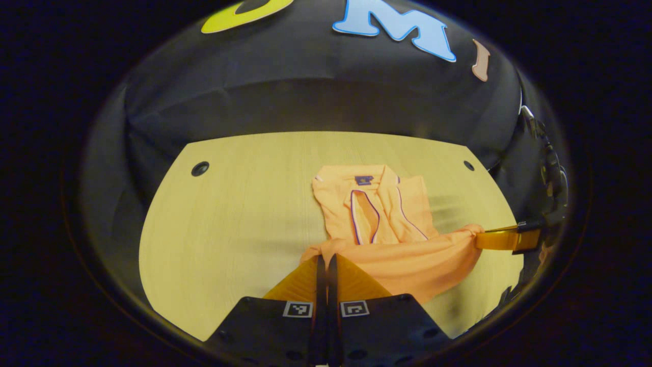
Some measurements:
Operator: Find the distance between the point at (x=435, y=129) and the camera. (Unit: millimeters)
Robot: approximately 506 mm
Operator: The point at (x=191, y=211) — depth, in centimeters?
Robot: approximately 27.1 cm
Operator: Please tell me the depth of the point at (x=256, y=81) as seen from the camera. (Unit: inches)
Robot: approximately 13.1 in
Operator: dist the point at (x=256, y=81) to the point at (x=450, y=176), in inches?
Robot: approximately 25.8 in
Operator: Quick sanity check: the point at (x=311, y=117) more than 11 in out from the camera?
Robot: yep
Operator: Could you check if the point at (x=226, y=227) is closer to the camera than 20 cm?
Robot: nope
